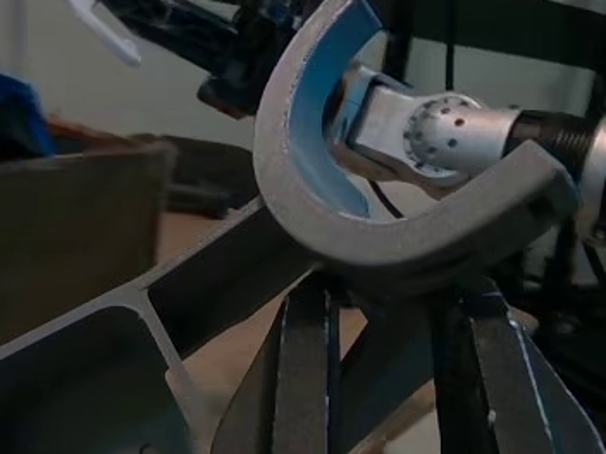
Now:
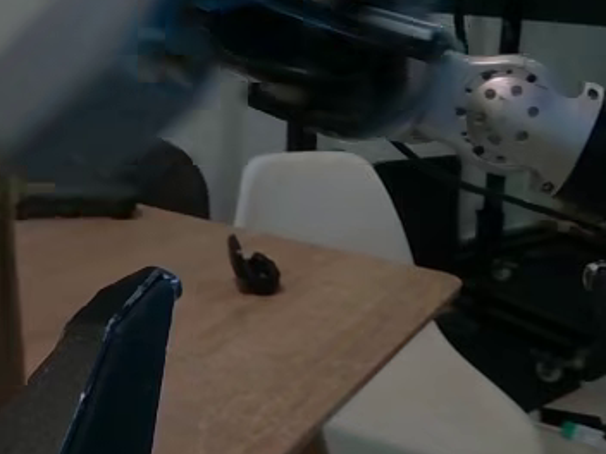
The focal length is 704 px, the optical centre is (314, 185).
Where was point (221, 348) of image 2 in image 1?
hidden
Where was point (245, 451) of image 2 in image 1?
hidden
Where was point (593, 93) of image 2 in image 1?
moved
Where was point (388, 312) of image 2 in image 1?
hidden
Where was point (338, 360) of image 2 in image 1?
hidden
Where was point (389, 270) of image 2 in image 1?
hidden
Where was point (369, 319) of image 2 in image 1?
hidden
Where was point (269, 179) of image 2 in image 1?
hidden
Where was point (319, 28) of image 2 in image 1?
moved
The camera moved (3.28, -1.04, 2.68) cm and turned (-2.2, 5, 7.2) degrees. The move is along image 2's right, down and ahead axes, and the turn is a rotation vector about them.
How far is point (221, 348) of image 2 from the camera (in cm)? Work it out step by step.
Match in image 1: hidden, so can't triangulate
Estimated depth ≈ 53.9 cm
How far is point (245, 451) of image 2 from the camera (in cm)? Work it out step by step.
Match in image 1: hidden, so can't triangulate
Estimated depth ≈ 41.2 cm
